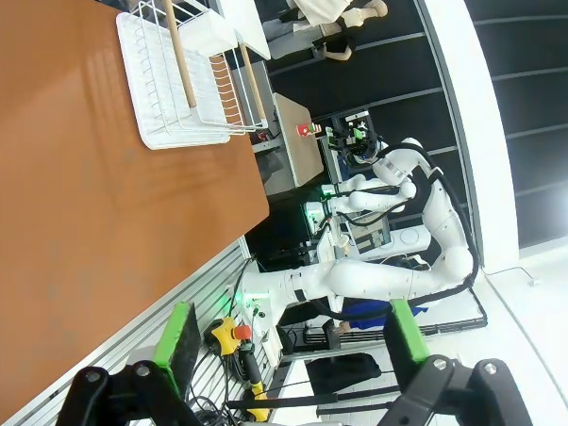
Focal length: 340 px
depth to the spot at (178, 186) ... 71 cm.
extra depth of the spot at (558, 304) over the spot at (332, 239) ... 47 cm.
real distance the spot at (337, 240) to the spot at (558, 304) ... 289 cm.
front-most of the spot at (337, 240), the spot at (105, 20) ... The spot at (105, 20).
